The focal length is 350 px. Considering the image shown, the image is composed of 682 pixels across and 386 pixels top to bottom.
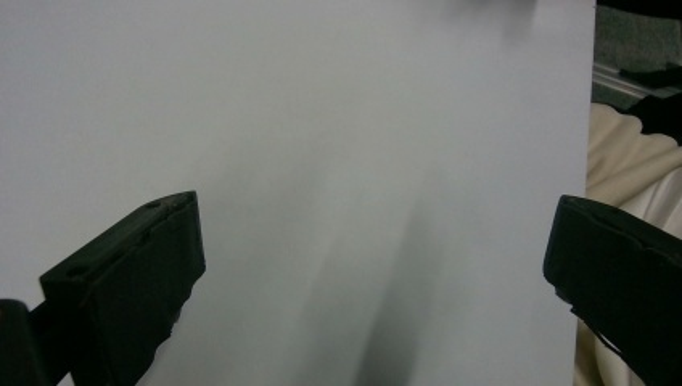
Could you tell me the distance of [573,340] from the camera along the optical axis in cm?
15.0

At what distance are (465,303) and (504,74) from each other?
0.485 feet

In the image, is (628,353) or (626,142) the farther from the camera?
(626,142)

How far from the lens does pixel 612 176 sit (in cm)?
25.4

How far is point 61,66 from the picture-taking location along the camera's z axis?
7.70 inches

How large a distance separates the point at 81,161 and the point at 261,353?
0.421ft

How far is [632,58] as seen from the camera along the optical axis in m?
1.12

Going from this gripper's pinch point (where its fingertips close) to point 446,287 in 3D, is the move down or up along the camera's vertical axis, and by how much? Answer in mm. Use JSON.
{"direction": "down", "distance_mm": 36}

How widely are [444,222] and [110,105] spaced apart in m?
0.19

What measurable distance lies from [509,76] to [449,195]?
0.328 ft

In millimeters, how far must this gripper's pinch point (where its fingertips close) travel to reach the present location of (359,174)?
67

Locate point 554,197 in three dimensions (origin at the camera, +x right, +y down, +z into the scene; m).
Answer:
(0.113, 0.002, 0.182)

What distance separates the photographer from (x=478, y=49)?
0.23 metres

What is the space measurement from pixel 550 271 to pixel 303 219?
0.10m

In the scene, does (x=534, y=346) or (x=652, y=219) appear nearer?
(x=534, y=346)

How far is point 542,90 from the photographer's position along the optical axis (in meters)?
0.21

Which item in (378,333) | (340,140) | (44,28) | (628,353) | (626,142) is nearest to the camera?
(628,353)

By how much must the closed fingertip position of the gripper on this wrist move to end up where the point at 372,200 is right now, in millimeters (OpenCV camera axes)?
(6, -3, 59)

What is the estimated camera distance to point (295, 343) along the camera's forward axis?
5.53 inches

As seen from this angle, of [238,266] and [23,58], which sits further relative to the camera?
[23,58]

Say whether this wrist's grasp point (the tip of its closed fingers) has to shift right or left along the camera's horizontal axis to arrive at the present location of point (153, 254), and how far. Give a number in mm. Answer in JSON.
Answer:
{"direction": "left", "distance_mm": 49}

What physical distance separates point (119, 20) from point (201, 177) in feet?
0.43

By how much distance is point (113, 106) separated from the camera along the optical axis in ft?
0.61

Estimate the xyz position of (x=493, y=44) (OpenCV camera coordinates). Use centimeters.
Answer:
(10.2, -9.9, 23.1)

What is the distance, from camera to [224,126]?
0.609 ft

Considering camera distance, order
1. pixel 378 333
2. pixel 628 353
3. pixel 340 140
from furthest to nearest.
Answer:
pixel 340 140 → pixel 378 333 → pixel 628 353

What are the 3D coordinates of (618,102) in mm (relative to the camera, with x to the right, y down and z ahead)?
(798, -259, 987)
